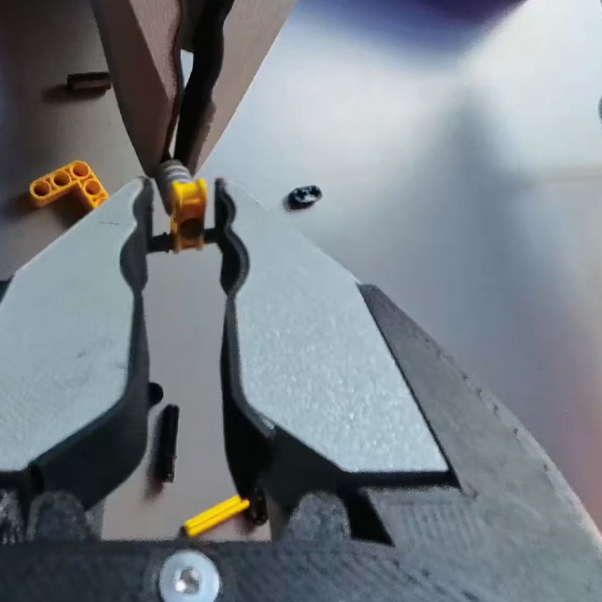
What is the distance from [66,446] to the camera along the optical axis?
6.4 centimetres

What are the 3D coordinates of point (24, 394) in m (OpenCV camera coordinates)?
(-0.040, 0.013, 0.069)

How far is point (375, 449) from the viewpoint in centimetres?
7.4

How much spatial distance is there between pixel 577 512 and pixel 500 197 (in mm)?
265

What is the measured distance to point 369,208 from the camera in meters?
0.25

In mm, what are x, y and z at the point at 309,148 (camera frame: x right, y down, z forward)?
(2, -74, 241)

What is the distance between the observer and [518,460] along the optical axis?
0.252ft

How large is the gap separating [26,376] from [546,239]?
31.0 cm

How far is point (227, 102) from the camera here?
13.7 cm

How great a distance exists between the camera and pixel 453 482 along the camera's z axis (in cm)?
7.3

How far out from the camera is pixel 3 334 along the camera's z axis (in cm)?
7.6

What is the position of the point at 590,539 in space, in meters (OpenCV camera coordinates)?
(0.031, 0.026, 0.070)

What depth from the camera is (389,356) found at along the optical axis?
0.09m

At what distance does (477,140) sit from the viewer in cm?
31.4
